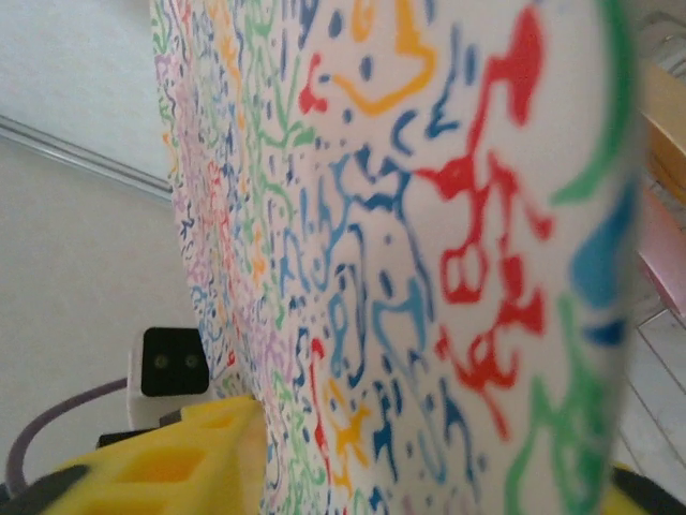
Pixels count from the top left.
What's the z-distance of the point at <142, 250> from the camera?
82.1 cm.
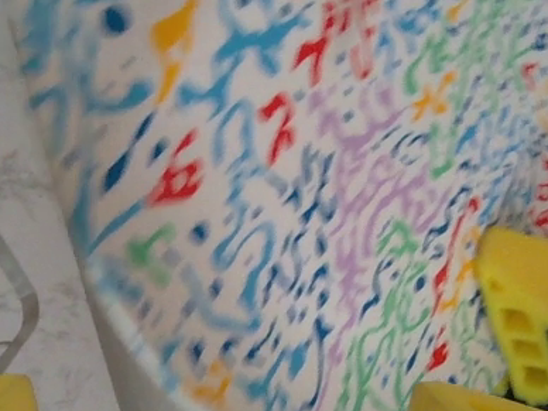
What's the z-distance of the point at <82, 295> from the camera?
62.3 cm.
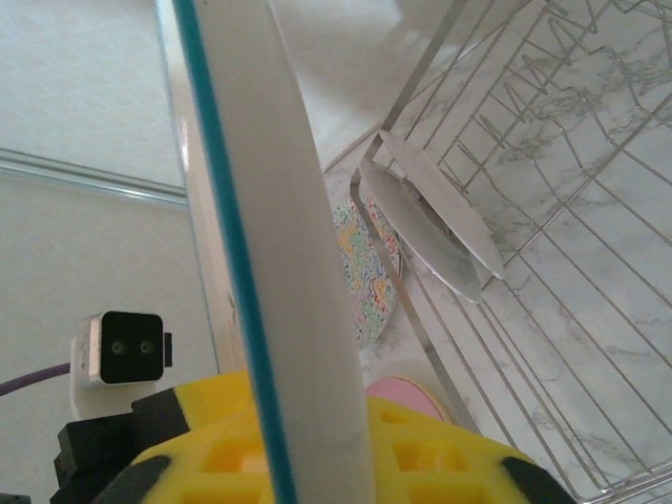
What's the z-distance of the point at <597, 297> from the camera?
35.6 cm.
